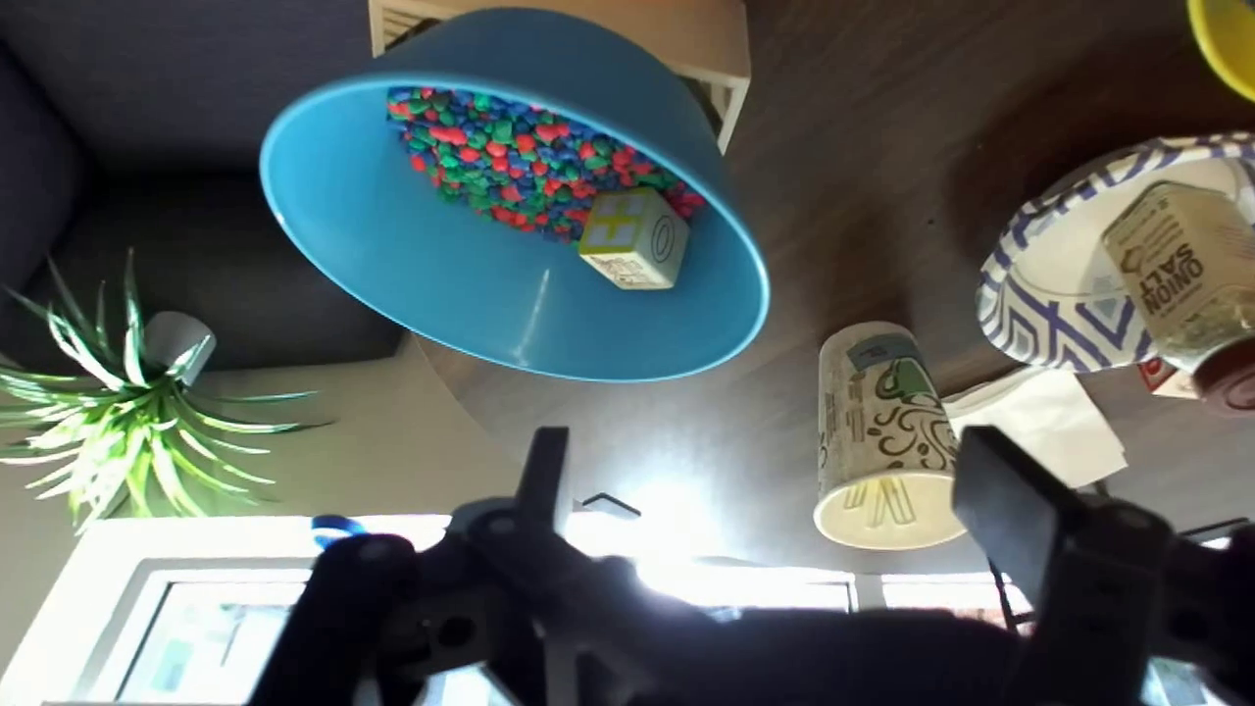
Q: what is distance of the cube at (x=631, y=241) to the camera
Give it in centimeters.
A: 27.2 cm
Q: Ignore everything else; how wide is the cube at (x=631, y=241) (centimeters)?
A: 4.2 cm
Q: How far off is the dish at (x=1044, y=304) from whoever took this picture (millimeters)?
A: 398 mm
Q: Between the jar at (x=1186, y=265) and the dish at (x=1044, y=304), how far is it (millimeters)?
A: 82 mm
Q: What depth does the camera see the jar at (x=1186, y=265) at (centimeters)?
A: 31.9 cm
